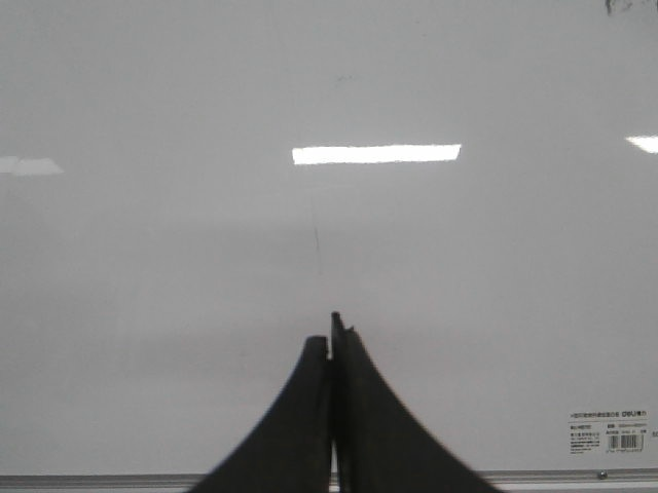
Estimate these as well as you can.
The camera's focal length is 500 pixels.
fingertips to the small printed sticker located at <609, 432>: right 18 centimeters / down 16 centimeters / forward 16 centimeters
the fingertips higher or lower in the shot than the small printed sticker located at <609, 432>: higher
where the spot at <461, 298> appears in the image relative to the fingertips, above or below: above
